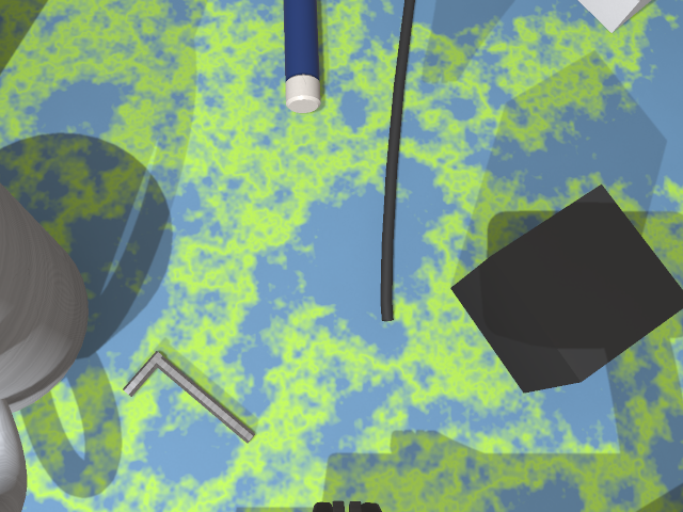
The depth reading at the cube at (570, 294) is 20.8 cm.
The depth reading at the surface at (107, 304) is 23.4 cm.
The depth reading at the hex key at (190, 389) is 22.7 cm.
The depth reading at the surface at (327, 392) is 23.5 cm.
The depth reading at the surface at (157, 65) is 25.9 cm.
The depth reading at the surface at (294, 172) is 25.5 cm.
